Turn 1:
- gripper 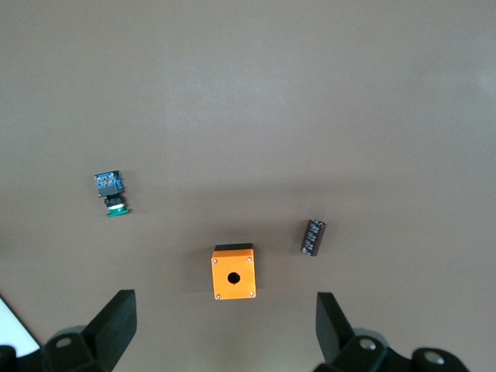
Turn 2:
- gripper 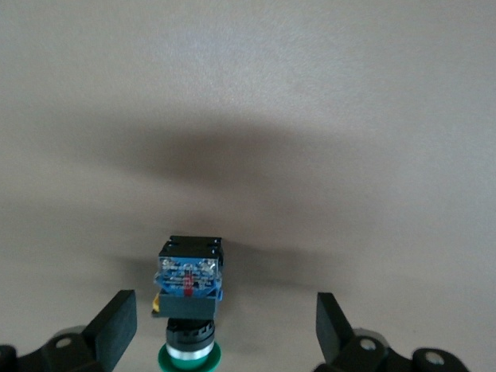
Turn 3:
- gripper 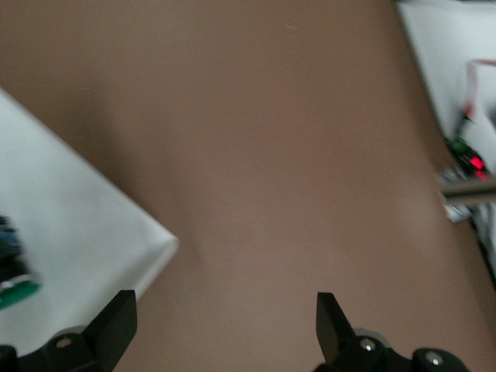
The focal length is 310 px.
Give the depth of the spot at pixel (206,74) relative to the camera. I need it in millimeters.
In camera coordinates, the spot at pixel (206,74) has a depth of 423 mm.

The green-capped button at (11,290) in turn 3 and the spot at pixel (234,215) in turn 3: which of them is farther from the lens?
Given the green-capped button at (11,290) in turn 3 and the spot at pixel (234,215) in turn 3, the farther one from the lens is the spot at pixel (234,215) in turn 3.

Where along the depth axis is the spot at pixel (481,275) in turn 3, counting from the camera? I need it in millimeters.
The spot at pixel (481,275) in turn 3 is at a depth of 482 mm.

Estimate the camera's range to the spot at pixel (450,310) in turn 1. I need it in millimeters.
The depth at the spot at pixel (450,310) in turn 1 is 601 mm.

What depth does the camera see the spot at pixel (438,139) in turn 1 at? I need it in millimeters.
In camera coordinates, the spot at pixel (438,139) in turn 1 has a depth of 545 mm.

